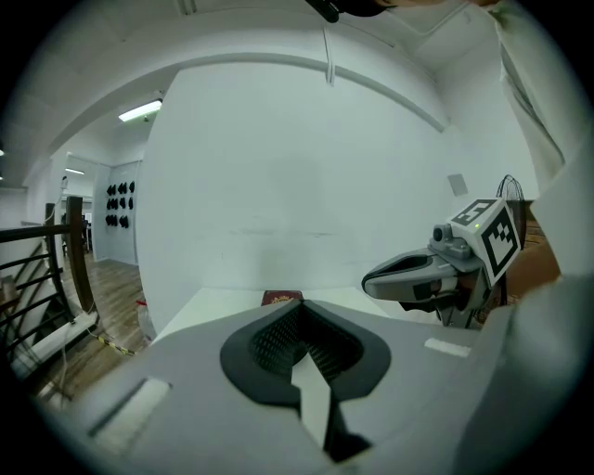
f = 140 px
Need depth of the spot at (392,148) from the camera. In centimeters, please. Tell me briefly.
It's 68.9 centimeters away.
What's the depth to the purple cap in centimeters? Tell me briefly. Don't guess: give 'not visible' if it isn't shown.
not visible
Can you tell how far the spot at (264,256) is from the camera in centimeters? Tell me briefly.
61.8 centimeters or so.
